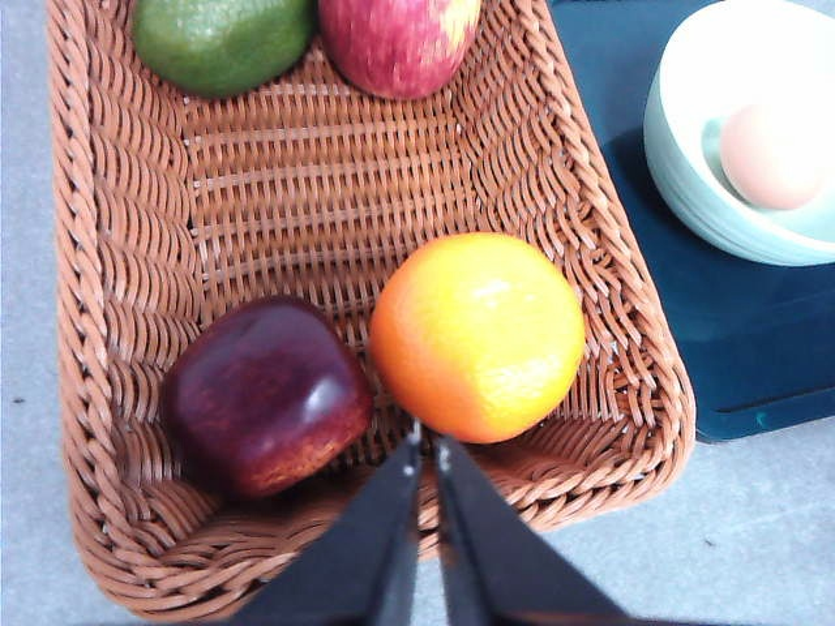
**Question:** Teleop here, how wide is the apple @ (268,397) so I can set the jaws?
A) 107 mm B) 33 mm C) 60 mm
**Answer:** C

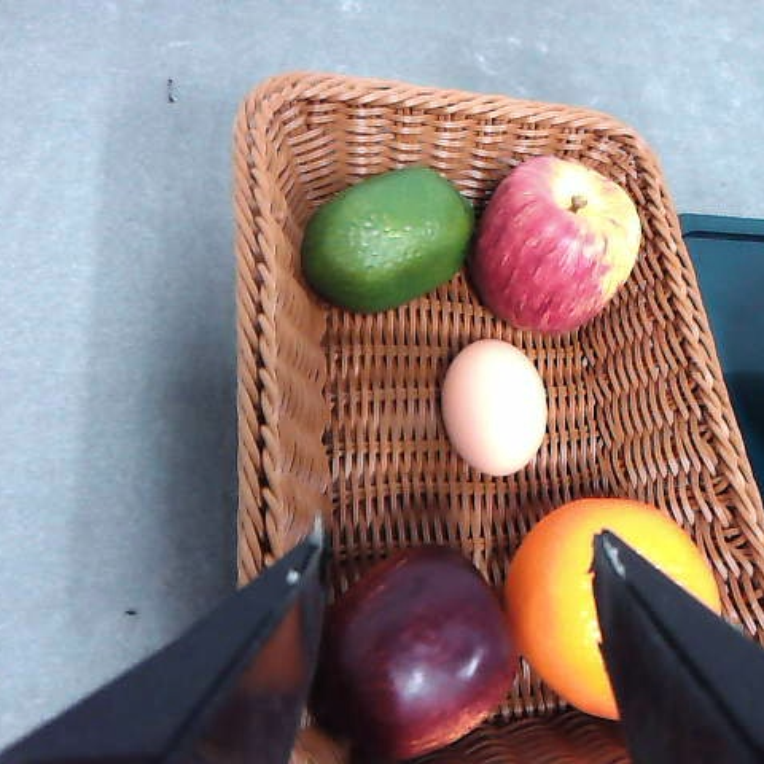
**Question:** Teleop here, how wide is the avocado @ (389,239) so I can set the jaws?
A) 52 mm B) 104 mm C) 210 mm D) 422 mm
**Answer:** A

